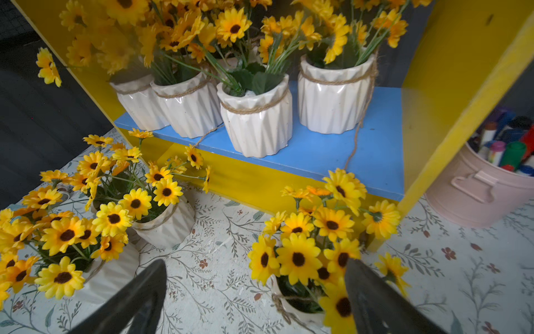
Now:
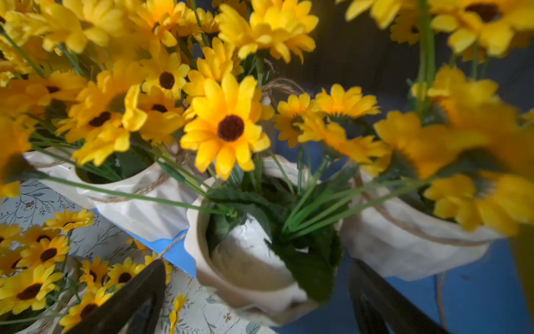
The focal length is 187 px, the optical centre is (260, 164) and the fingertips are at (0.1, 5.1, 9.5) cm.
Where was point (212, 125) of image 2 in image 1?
[228, 29]
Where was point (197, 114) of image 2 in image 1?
[222, 25]
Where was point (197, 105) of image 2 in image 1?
[222, 23]
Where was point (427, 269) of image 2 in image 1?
[340, 112]
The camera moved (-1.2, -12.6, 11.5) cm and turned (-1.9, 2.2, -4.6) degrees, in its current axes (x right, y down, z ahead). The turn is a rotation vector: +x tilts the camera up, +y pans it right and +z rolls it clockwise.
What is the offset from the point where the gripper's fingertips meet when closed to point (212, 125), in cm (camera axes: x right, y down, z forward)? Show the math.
Match in image 1: (228, 29)
Lens distortion: small, but non-square pixels can throw off triangulation
Depth by eye ≈ 7.5 cm
Right of the camera ≈ -1.9 cm
Down from the camera ≈ -1.4 cm
Offset = (right, down, depth) - fingertips = (-1.9, -1.4, 7.5) - (0.1, 5.1, 9.5) = (-2.0, -6.5, -2.0) cm
If I closed now, would that point be between the fingertips? no
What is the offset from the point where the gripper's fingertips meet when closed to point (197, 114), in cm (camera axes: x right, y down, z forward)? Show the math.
Match in image 1: (222, 25)
Lens distortion: small, but non-square pixels can throw off triangulation
Depth by eye ≈ 7.8 cm
Right of the camera ≈ -2.6 cm
Down from the camera ≈ -1.9 cm
Offset = (right, down, depth) - fingertips = (-2.6, -1.9, 7.8) - (0.1, 5.1, 9.5) = (-2.7, -7.0, -1.7) cm
If I closed now, would that point be between the fingertips? no
